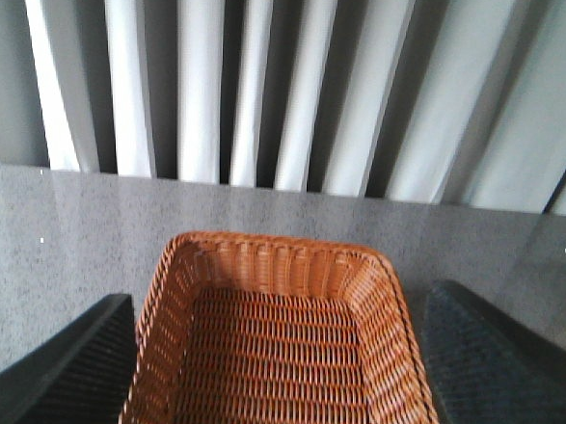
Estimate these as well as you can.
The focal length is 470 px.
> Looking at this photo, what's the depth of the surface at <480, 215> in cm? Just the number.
75.0
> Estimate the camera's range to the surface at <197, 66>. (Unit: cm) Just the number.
63.0
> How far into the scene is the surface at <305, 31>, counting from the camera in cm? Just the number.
59.6
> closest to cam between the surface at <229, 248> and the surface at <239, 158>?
surface at <229, 248>
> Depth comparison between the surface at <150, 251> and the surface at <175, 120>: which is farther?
surface at <175, 120>
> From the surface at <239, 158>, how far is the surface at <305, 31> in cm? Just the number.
21.2
